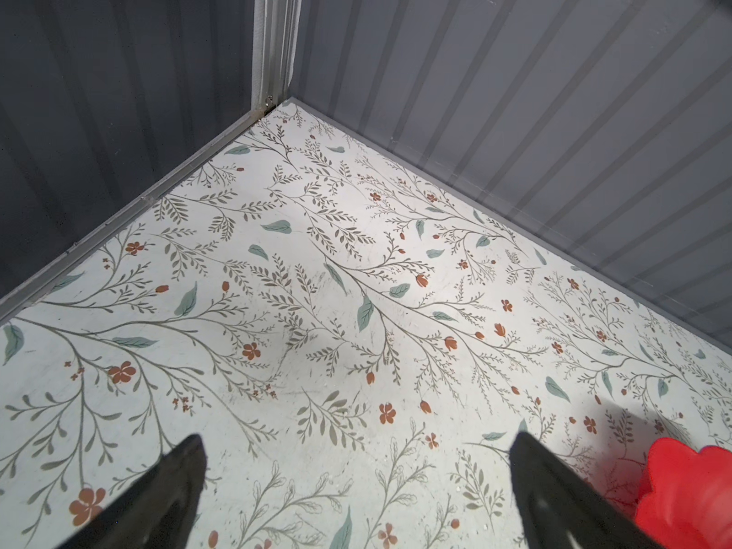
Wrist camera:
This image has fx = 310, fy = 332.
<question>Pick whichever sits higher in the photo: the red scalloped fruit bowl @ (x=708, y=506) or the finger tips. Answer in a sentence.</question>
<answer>In the photo, the finger tips appear higher than the red scalloped fruit bowl @ (x=708, y=506).</answer>
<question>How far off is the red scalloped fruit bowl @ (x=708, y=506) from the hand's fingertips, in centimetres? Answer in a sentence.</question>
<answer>Measured at the fingertips, my distance to the red scalloped fruit bowl @ (x=708, y=506) is 43.6 centimetres.</answer>
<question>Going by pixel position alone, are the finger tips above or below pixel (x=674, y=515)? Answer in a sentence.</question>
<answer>In the camera image, the finger tips are above pixel (x=674, y=515).</answer>
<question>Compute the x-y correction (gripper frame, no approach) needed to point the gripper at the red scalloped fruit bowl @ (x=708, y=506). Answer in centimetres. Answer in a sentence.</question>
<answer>The sideways and vertical offset from the gripper's axis to the red scalloped fruit bowl @ (x=708, y=506) is 34.8 centimetres to the right and 23.8 centimetres down.</answer>
